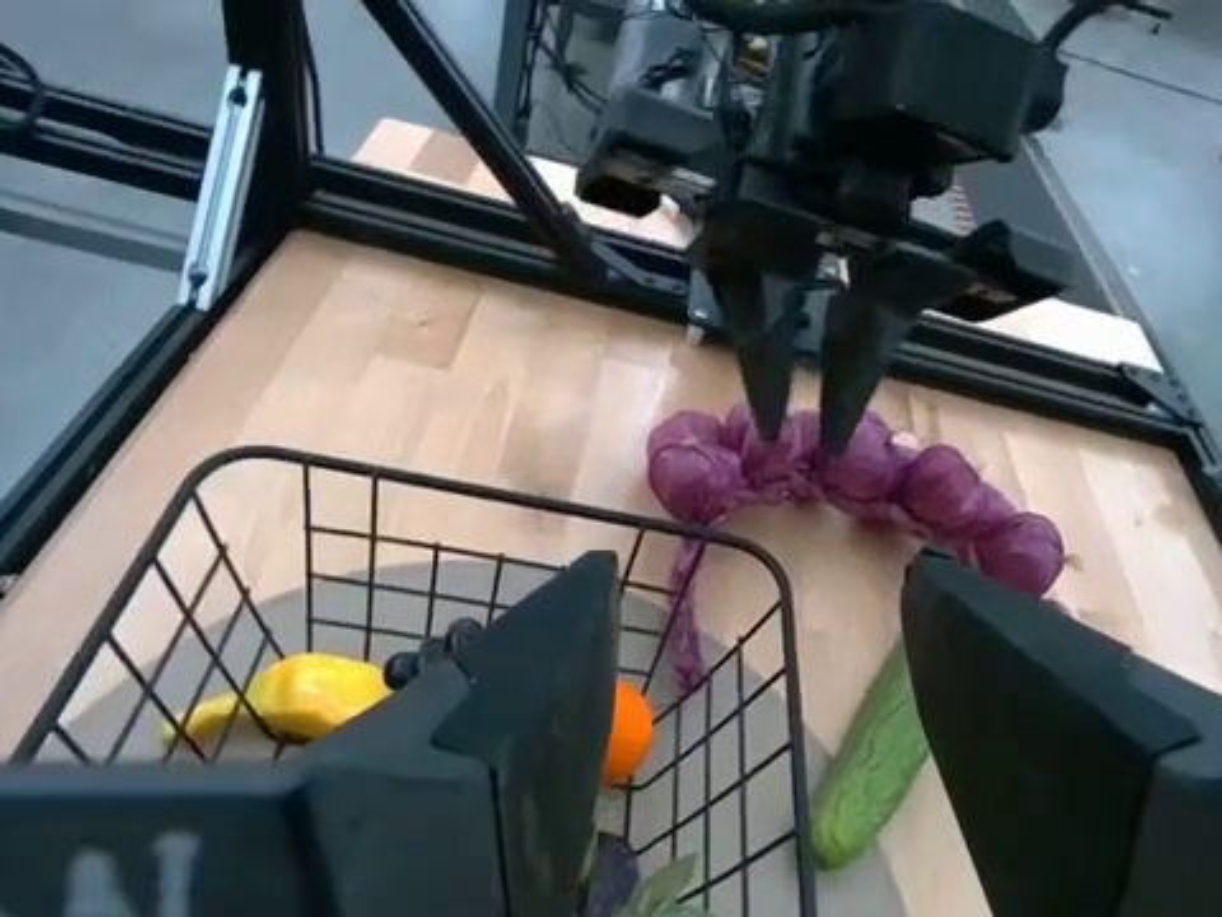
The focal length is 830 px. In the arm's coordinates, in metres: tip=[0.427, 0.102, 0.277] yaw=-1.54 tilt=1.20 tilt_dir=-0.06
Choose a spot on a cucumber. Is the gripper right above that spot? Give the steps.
Cucumber: at (866, 750)
Where the gripper would land: below the image
Offset right in the image: about 0.134 m
Offset up in the image: about 0.123 m
Image right, in the arm's axes = (cos(yaw), sin(yaw)) = (cos(-1.54), sin(-1.54)) = (0.031, -1.000)
Image up, in the arm's axes = (-sin(yaw), cos(yaw)) = (1.000, 0.031)
Move = offset right * image right + offset up * image up = 0.134 * (0.031, -1.000) + 0.123 * (1.000, 0.031) = (0.127, -0.130) m
Target = tip + move = (0.427, 0.102) + (0.127, -0.130) = (0.554, -0.028) m
Length of the move = sqrt(0.127^2 + (-0.130)^2) = 0.182 m
Lined up (within 0.02 m)? 0.182 >= 0.02, so no
